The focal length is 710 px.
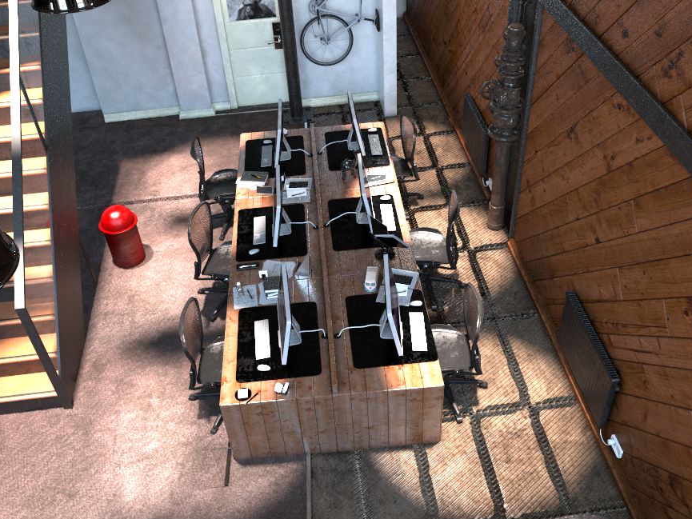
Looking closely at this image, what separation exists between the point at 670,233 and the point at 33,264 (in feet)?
16.1

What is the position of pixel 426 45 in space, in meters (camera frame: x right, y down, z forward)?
(1.30, -3.44, 11.37)

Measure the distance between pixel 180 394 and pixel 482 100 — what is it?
4853 mm

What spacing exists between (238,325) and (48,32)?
357cm

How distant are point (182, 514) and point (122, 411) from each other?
1261 mm

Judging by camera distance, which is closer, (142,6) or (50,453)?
(50,453)

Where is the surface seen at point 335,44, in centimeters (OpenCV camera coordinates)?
(-15, -304, 999)

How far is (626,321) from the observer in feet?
17.1

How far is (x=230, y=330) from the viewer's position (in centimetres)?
606

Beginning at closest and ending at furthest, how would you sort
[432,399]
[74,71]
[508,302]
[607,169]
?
[607,169] → [432,399] → [508,302] → [74,71]

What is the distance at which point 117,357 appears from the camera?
689cm

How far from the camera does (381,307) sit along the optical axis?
20.3ft

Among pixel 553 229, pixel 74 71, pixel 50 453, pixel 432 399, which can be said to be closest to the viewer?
pixel 432 399

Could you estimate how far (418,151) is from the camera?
9.44 m

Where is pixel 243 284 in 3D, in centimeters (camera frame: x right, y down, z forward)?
(-94, 23, 651)

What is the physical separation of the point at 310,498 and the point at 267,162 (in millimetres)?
3867

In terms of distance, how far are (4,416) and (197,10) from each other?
588 cm

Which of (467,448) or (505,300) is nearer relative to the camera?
(467,448)

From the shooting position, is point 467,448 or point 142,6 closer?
point 467,448

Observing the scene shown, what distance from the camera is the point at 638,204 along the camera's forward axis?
4817 millimetres

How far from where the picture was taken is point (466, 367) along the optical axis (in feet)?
19.6

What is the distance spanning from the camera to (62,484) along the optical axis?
5.84 m

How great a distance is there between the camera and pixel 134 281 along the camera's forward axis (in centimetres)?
774
